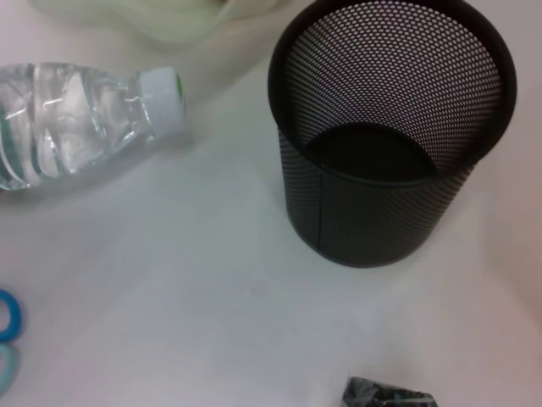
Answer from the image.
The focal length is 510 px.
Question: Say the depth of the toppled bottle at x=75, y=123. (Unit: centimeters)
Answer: The camera is 25.0 centimeters from the toppled bottle at x=75, y=123.

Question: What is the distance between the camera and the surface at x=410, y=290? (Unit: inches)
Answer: I'd estimate 9.8 inches.

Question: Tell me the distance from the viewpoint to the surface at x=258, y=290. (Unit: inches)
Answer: Somewhere near 9.9 inches.

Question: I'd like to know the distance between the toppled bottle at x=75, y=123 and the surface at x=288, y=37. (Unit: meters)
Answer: roughly 0.123 meters

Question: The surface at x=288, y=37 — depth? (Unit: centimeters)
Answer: It's about 18.3 centimeters away.

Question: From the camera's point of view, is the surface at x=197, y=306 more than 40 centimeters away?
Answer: no

